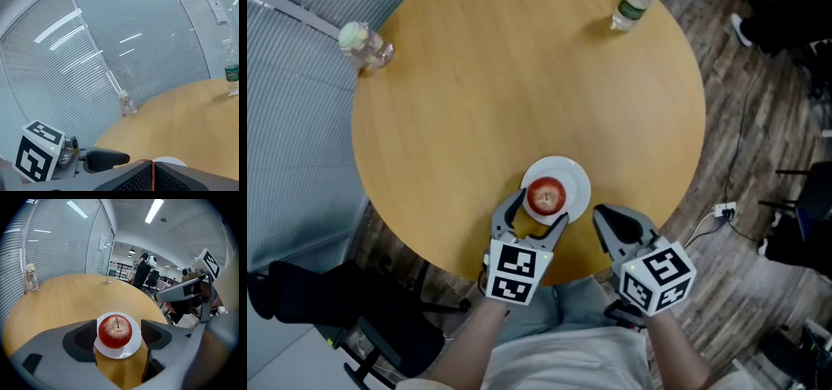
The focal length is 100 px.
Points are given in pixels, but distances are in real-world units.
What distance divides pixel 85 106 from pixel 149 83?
64.8 cm

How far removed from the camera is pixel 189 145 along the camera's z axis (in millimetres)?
205

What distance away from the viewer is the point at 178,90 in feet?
2.127

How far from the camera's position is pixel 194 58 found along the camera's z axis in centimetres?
90.7

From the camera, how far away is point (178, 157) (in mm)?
195

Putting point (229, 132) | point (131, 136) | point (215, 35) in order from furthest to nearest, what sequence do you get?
point (215, 35) > point (131, 136) > point (229, 132)

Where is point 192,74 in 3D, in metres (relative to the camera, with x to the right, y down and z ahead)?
(0.789, -0.261, 0.928)

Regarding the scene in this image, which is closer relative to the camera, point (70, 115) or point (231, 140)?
point (231, 140)

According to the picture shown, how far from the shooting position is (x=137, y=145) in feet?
1.181

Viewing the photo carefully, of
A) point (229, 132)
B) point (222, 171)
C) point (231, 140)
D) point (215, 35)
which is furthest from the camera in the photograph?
point (215, 35)

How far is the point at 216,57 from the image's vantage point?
88.6 centimetres

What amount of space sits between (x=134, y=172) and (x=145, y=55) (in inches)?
39.15

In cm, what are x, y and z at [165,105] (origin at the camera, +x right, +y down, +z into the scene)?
(26.3, 5.7, 54.2)

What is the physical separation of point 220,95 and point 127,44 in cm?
86.2

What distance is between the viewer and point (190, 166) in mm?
151

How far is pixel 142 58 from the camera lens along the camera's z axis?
3.060 ft

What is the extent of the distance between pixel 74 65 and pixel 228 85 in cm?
111.3

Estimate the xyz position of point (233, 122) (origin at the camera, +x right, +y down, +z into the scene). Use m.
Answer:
(0.309, 0.066, 0.156)

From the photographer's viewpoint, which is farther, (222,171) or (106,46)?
(106,46)

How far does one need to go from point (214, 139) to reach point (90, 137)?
3.507 feet

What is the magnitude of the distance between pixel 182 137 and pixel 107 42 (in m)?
0.966

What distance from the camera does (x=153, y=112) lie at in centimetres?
54.7

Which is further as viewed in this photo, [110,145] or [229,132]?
[110,145]
